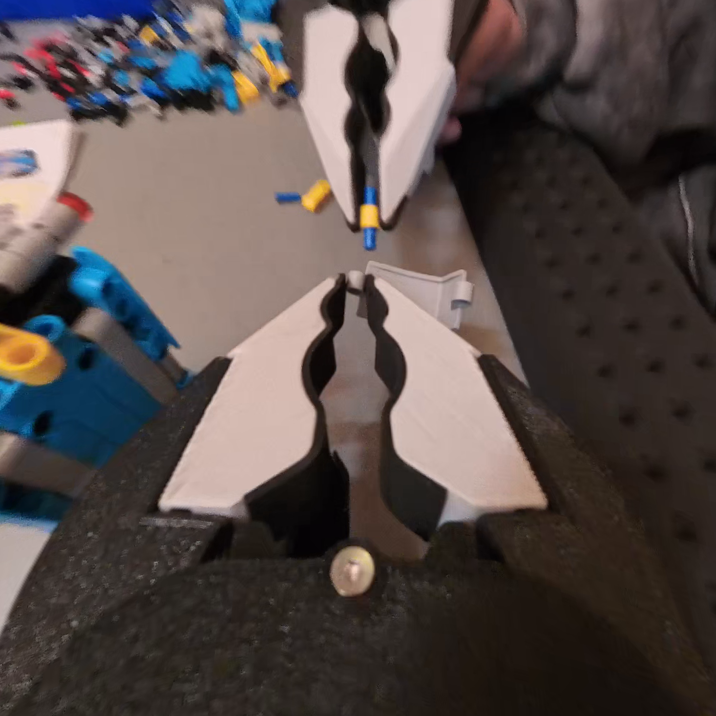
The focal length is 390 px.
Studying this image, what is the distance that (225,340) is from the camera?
203 millimetres

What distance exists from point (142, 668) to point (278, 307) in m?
0.18

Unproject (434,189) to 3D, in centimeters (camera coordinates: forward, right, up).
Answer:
(26.1, 5.3, 11.8)

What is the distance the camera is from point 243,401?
0.08 m

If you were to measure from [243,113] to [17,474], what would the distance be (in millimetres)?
307

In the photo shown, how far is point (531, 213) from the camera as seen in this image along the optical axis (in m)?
0.23

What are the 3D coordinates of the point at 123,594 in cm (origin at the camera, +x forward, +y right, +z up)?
(5.6, -3.1, -3.1)

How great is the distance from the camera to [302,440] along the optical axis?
76mm

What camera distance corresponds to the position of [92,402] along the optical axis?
0.10 m

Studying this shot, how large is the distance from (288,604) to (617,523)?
50 millimetres

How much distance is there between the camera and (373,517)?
0.553 ft

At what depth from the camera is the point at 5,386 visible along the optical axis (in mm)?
78

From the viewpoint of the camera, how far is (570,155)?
25.1 centimetres

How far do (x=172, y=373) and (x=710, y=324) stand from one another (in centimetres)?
24.4

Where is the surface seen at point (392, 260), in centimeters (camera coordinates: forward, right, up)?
(23.1, 2.0, 6.1)

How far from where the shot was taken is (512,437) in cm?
7.7

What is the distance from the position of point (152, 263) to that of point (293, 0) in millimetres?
154

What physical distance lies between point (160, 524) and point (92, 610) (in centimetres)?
1.2
